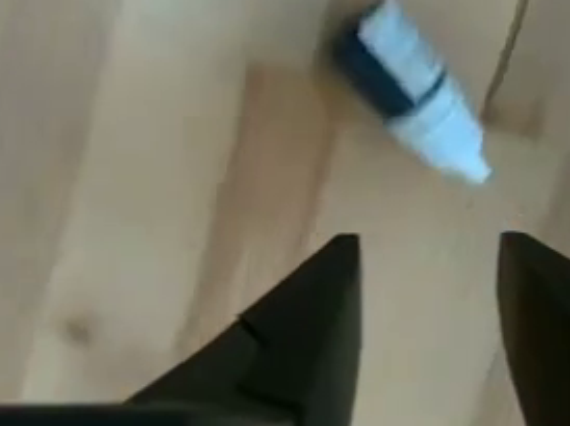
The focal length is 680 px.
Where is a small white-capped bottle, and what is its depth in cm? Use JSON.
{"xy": [385, 57], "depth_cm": 14.1}
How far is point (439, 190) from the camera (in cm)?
16.8
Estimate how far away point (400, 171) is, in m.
0.165
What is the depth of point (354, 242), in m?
0.104
